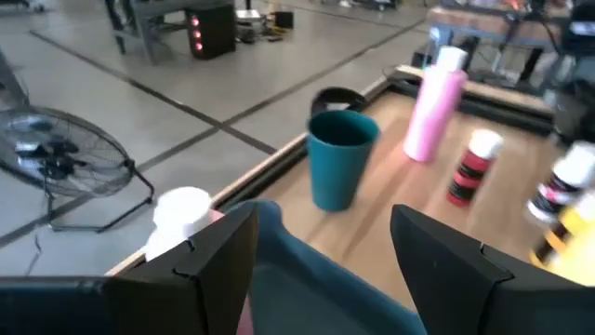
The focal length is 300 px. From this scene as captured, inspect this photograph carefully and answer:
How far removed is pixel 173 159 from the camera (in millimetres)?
1884

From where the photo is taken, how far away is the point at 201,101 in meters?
2.550

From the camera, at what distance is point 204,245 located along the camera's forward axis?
72 millimetres

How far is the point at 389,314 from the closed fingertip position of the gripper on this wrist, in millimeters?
170

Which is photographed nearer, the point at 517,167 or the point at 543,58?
the point at 517,167

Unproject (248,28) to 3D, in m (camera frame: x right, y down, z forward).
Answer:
(-0.683, -1.904, 4.026)

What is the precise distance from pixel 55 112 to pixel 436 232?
1.456 m

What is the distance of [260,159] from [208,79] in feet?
4.785

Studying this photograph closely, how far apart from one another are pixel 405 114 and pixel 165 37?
4.136 metres

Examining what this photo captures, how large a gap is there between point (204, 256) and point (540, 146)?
2.065 ft

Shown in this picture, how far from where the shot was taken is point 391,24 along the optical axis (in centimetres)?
482.7

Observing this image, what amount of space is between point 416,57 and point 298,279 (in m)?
2.066

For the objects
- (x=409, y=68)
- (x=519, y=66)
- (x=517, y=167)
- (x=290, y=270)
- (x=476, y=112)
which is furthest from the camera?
(x=519, y=66)

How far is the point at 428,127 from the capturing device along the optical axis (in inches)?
17.05

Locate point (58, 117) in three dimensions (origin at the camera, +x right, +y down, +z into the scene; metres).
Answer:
(-0.910, -0.198, 1.122)

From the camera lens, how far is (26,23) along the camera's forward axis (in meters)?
4.041

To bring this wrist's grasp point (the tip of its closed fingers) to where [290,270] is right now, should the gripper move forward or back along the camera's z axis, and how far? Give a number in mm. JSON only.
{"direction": "forward", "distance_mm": 187}

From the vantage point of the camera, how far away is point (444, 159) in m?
0.475

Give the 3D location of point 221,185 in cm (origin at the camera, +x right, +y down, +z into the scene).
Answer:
(-44.1, 8.7, 170.9)

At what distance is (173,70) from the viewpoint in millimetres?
3091

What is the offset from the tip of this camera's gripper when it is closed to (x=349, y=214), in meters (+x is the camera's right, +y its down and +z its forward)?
(0.052, 0.036, 0.268)

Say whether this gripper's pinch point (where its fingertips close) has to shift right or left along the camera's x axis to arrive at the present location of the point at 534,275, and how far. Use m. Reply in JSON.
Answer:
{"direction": "right", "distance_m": 0.036}

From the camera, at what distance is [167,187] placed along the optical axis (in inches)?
66.27

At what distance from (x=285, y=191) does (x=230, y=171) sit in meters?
1.464

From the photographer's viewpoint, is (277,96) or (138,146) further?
(277,96)

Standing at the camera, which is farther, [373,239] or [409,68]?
[409,68]

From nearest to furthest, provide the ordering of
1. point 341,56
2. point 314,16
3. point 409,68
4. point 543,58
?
point 409,68, point 543,58, point 341,56, point 314,16
